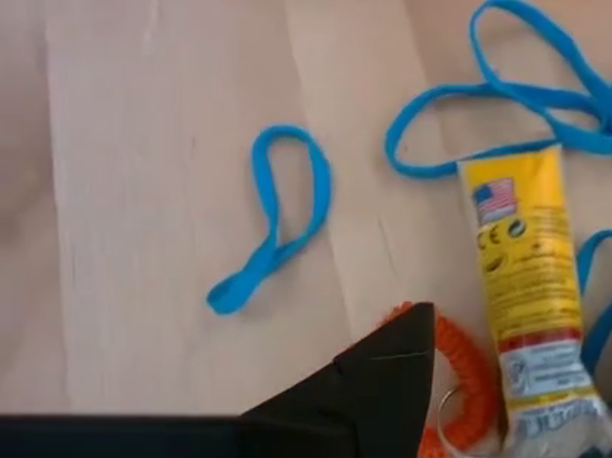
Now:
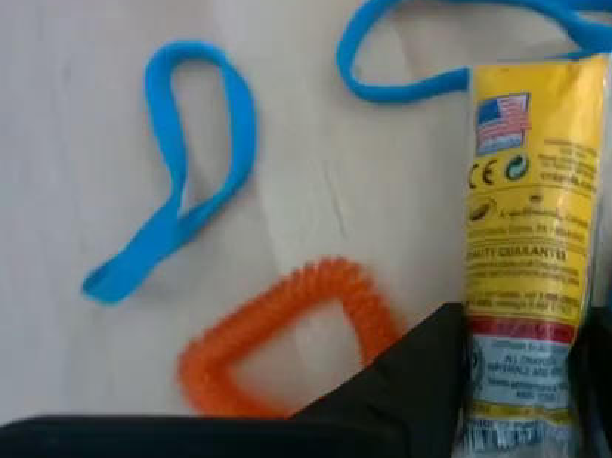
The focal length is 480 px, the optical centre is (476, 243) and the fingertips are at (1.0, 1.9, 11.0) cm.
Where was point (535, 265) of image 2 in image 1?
[547, 290]
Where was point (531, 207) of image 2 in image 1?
[535, 252]
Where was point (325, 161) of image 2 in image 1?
[380, 217]
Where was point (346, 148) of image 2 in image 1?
[396, 208]
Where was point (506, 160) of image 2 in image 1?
[506, 224]
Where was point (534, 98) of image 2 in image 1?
[517, 181]
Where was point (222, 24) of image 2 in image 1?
[307, 110]
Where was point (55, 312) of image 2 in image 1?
[183, 319]
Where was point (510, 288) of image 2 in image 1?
[532, 311]
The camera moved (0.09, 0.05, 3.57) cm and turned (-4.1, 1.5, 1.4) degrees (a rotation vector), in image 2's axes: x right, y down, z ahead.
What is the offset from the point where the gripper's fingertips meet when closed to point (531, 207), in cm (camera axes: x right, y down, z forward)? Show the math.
In image 1: (535, 252)
Lens distortion: small
Without the rotation = (535, 252) rotated by (4.1, -1.5, -1.4) degrees = (522, 216)
Parallax in x = 522 − 531 = -9 px, too small to triangulate
Depth by eye ≈ 9.3 cm
Right of the camera = (x − centre x) × depth ÷ focal length = (531 − 476) × 9.3 ÷ 480 = 1.1 cm
Down from the camera = (y − centre y) × depth ÷ focal length = (207 − 243) × 9.3 ÷ 480 = -0.7 cm
From the fingertips = (right, down, depth) − fingertips = (1.1, -0.7, 9.3) − (1.0, 1.9, 11.0) = (0.1, -2.6, -1.7) cm
Would closing now pinch that exact spot? no
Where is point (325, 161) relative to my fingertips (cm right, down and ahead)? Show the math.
In image 1: (380, 217)
Lens distortion: small
Without the rotation = (380, 217) rotated by (4.1, -1.5, -1.4) degrees = (365, 185)
Parallax in x = 365 − 325 = 40 px
Pixels from centre = 365 − 476 = -111 px
Depth = (focal length × move right − pixels from centre × move ahead) ÷ parallax = (480 × 0.09 − (-111) × 3.57) ÷ 40 = (43.2 − (-396.27)) ÷ 40 = 439.47 ÷ 40 = 11.0 cm
Right of the camera = (x − centre x) × depth ÷ focal length = (325 − 476) × 11.0 ÷ 480 = -3.5 cm
Down from the camera = (y − centre y) × depth ÷ focal length = (161 − 243) × 11.0 ÷ 480 = -1.9 cm
From the fingertips = (right, down, depth) − fingertips = (-3.5, -1.9, 11.0) − (1.0, 1.9, 11.0) = (-4.5, -3.8, 0.0) cm
Would closing now pinch that exact spot? no
